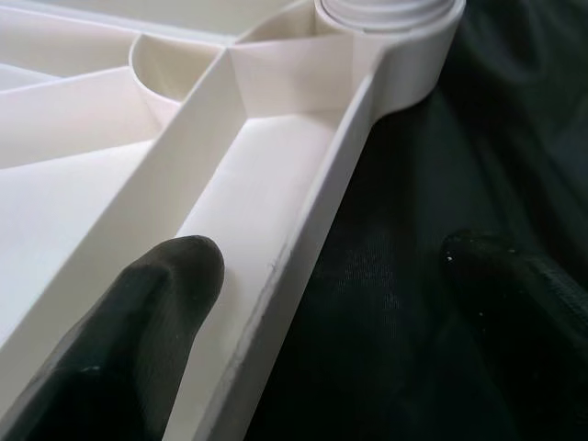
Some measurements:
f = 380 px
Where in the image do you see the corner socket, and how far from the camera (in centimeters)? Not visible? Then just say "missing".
(390,28), 14.2 cm
